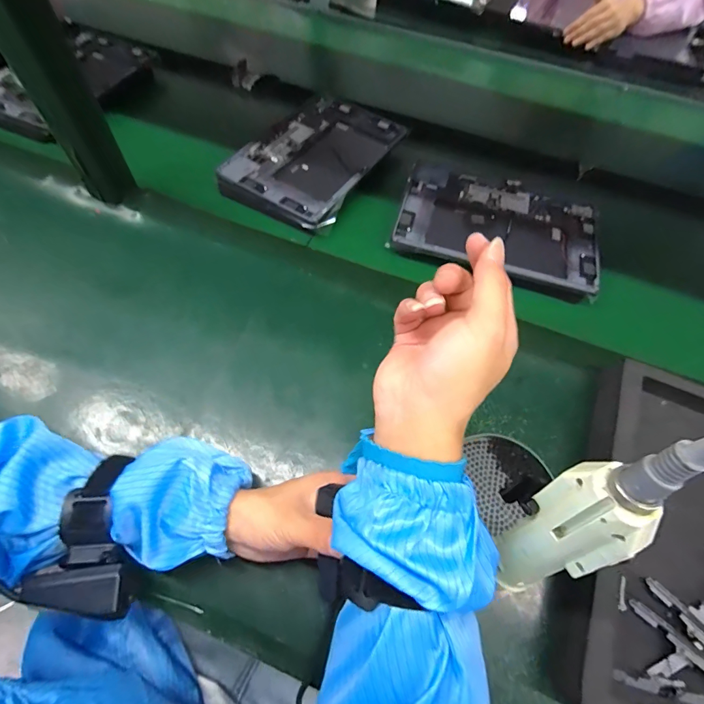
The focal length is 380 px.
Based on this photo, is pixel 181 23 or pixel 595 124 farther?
pixel 181 23

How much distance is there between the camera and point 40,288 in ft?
1.485

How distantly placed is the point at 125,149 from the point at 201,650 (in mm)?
700

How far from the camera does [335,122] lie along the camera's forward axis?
1.945 ft

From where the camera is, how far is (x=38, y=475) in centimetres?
27.6

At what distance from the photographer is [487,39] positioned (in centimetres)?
79.1

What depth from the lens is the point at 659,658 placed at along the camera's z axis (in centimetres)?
29.6

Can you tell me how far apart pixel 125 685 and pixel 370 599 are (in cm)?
21.9

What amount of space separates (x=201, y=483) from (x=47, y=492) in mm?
108

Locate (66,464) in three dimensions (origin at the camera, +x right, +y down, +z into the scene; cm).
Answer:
(-21.5, 8.5, 28.9)

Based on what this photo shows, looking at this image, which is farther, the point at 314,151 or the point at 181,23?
the point at 181,23

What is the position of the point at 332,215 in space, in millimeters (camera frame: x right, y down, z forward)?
(-25, -174, 487)

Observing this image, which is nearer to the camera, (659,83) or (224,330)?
(224,330)

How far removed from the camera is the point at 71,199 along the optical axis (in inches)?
19.43

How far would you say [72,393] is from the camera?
1.339 feet

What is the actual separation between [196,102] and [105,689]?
79.9 centimetres

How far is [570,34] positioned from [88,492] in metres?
1.076

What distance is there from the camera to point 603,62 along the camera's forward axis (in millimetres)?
771

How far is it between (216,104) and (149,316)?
46.8 centimetres

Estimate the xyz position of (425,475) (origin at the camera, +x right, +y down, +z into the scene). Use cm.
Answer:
(3.9, 6.5, 20.4)

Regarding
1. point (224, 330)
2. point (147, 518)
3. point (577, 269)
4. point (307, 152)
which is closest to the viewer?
point (147, 518)

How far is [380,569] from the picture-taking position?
19.3cm

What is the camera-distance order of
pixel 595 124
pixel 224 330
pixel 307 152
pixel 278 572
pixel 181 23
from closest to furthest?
pixel 278 572 < pixel 224 330 < pixel 307 152 < pixel 595 124 < pixel 181 23
